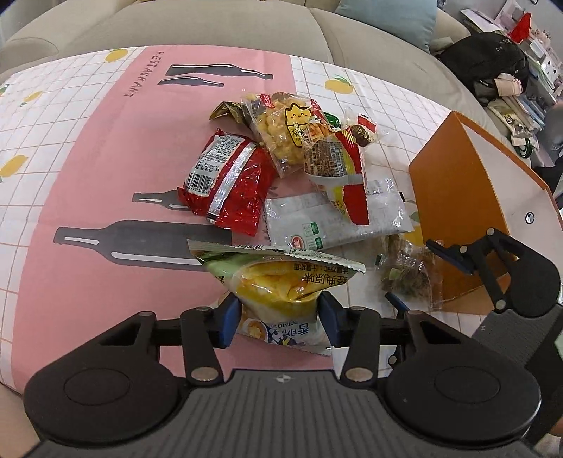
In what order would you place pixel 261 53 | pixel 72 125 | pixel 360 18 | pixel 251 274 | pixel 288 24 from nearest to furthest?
pixel 251 274, pixel 72 125, pixel 261 53, pixel 288 24, pixel 360 18

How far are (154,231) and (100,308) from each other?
83mm

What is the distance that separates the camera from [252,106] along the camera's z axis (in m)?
0.240

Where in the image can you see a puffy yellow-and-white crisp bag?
[281, 282]

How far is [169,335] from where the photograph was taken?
0.089 metres

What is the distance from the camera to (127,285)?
183 mm

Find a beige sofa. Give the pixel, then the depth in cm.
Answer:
(211, 28), 44.1 cm

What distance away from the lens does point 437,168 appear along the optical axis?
0.891ft

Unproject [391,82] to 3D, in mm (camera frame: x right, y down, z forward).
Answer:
(258, -364, 507)

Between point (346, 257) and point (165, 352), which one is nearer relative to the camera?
point (165, 352)

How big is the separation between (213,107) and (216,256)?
249mm

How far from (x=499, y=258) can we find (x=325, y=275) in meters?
0.137

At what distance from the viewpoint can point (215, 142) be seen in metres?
0.244

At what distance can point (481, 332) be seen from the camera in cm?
12.4

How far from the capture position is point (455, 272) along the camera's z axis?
216 millimetres

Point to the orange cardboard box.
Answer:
(454, 169)

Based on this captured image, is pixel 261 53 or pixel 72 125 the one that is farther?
pixel 261 53

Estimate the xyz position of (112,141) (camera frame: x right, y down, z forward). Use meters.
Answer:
(-0.197, -0.109, 0.243)

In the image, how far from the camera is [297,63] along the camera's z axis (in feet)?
1.374

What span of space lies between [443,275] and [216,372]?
248 millimetres
